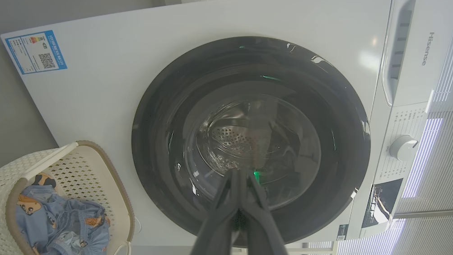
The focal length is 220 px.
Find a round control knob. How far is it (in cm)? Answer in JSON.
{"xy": [402, 147], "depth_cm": 42.6}
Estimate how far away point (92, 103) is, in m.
0.426
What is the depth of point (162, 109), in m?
0.391
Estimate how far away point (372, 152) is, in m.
0.443
